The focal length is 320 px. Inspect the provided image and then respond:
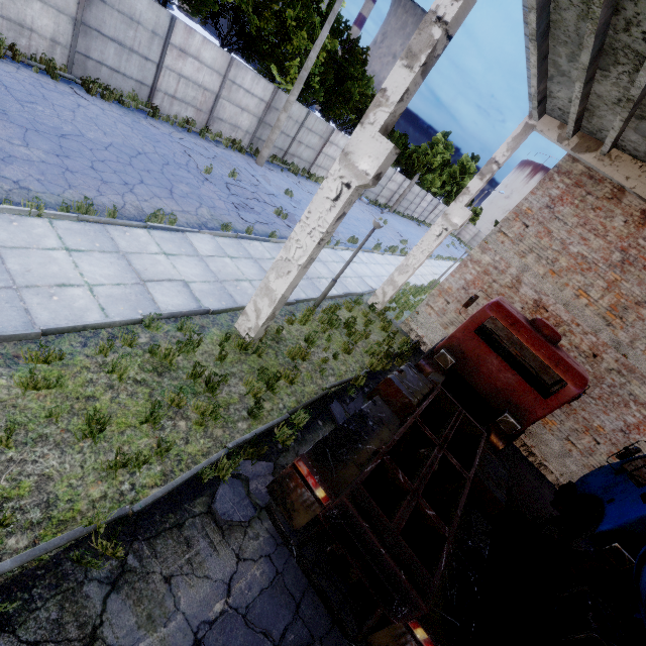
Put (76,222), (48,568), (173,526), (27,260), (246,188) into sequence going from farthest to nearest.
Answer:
(246,188)
(76,222)
(27,260)
(173,526)
(48,568)

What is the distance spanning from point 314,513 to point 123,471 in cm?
254

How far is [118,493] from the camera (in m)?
4.02

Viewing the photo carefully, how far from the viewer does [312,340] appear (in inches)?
333

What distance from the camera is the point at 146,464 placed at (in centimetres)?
443

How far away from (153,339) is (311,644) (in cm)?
514

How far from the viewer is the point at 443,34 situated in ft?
14.6

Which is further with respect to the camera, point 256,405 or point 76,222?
point 76,222

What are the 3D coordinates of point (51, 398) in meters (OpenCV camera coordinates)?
(-3.65, 1.01, 4.35)

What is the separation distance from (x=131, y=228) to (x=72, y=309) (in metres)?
3.25

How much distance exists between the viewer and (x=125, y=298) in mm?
6270

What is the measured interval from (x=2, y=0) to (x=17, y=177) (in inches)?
323

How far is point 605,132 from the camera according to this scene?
27.3 feet

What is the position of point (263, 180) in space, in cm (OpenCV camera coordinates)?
(-316, -763, 1727)

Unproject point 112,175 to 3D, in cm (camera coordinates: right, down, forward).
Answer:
(-594, -417, 912)

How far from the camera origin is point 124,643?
126 inches

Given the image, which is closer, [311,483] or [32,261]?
[311,483]

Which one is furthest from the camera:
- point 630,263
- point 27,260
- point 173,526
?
point 630,263

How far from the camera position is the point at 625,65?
227 inches

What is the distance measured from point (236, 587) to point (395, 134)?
1634 inches

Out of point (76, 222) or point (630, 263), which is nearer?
point (76, 222)

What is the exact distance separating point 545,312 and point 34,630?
12.9 m

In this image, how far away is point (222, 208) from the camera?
11.7 meters
